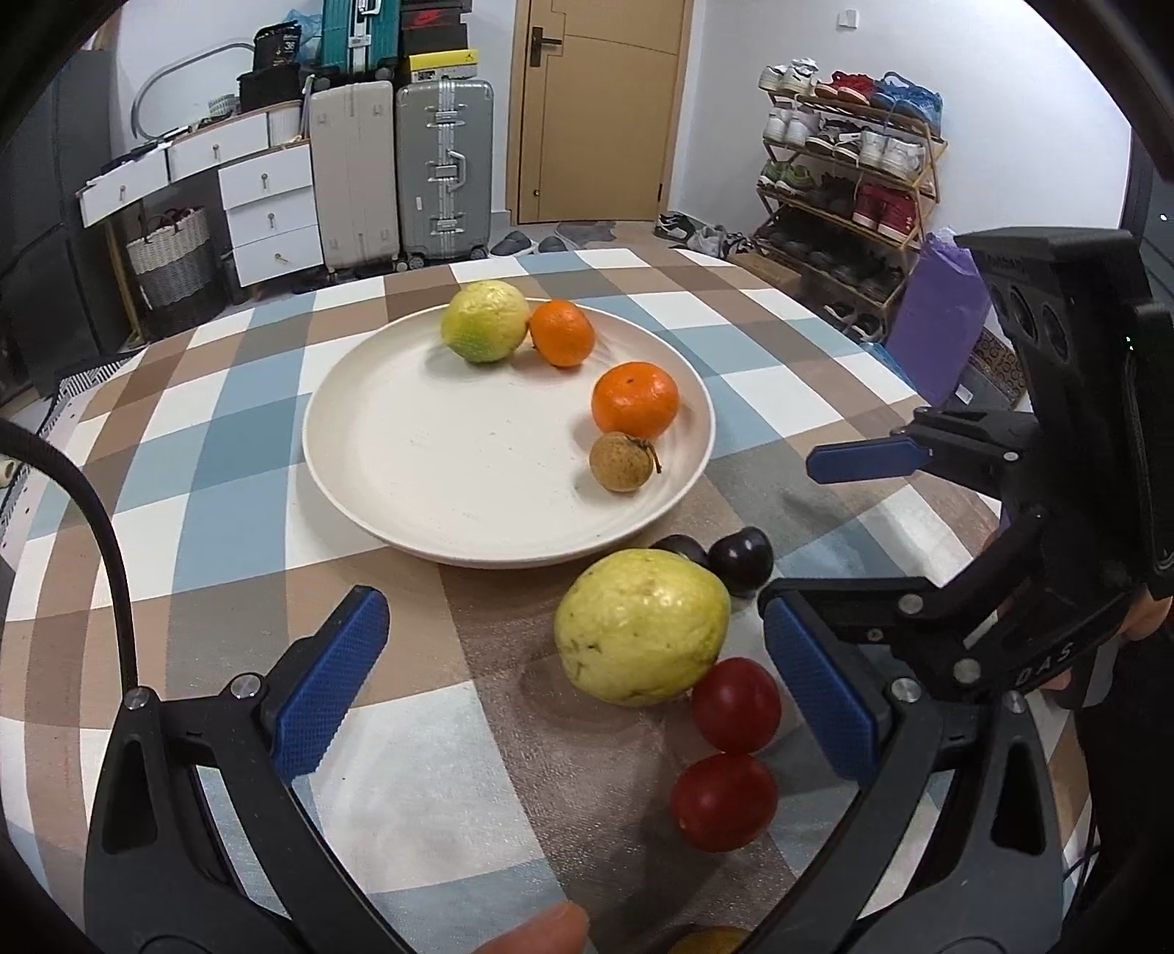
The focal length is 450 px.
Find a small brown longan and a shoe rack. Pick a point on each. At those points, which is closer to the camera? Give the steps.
Small brown longan: pixel (621, 461), depth: about 20.9 cm
Shoe rack: pixel (844, 162), depth: about 113.5 cm
Compare the depths: 20.9 < 113.5
Closer: small brown longan
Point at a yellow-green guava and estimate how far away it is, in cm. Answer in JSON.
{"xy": [485, 321], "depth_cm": 26.5}
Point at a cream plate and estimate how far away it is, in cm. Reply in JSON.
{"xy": [441, 470], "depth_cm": 22.7}
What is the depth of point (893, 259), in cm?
126.8
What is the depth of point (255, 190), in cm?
115.3
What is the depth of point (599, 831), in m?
0.11
